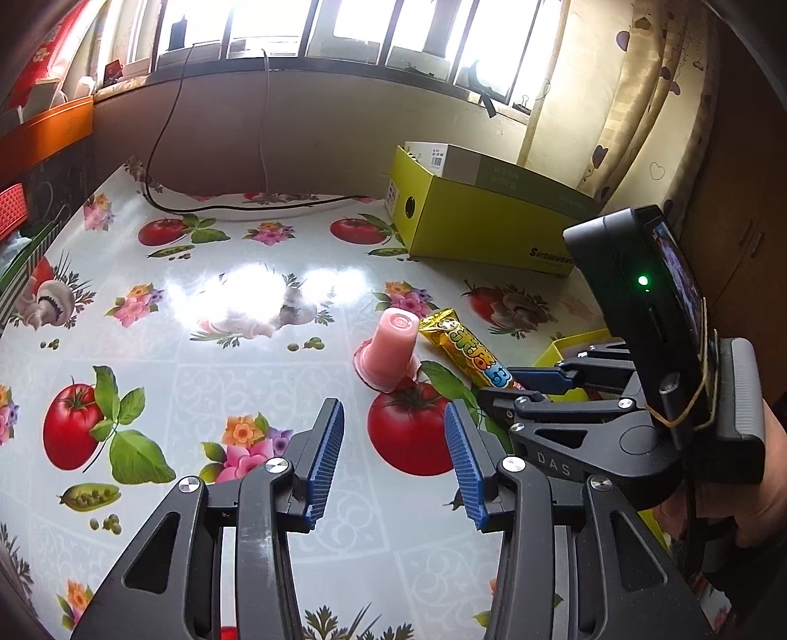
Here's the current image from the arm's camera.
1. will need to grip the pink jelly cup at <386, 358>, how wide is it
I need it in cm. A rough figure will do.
5 cm
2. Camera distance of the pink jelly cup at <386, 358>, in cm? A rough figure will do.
19 cm
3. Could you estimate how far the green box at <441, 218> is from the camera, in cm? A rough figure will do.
30 cm
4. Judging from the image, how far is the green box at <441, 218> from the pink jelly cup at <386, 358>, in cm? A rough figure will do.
19 cm
